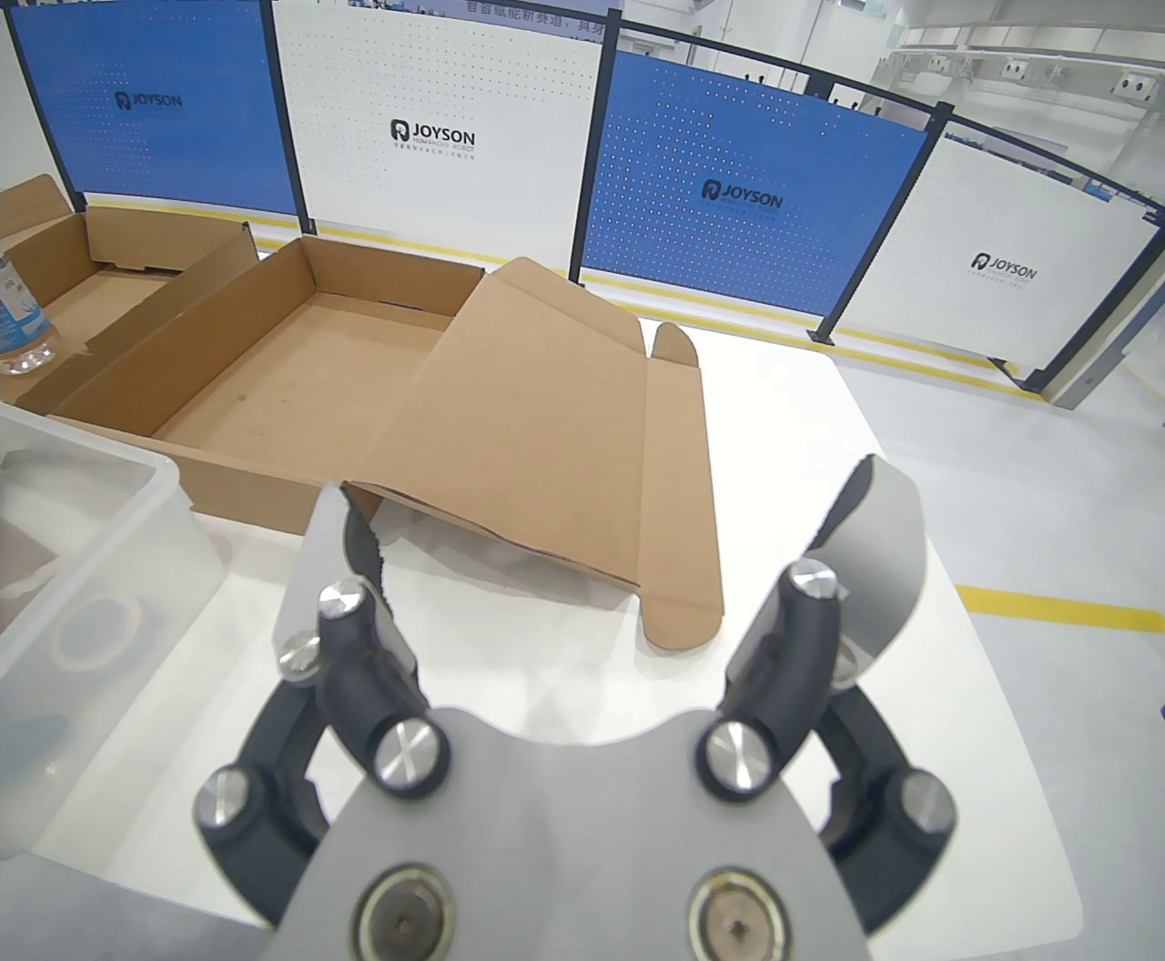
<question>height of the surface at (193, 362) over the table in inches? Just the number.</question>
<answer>1.0</answer>
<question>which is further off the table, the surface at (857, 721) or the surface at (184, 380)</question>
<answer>surface at (857, 721)</answer>
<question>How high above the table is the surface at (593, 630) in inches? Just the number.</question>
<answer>0.0</answer>
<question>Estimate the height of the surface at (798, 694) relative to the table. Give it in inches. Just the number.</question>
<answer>8.5</answer>
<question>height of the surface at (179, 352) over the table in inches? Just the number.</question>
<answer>1.5</answer>
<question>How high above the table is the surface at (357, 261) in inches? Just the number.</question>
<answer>1.9</answer>
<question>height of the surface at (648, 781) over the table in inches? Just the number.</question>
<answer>8.4</answer>
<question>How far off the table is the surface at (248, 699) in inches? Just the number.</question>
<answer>0.0</answer>
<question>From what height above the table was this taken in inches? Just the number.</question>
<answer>11.1</answer>
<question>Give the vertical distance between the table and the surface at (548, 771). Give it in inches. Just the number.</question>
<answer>8.3</answer>
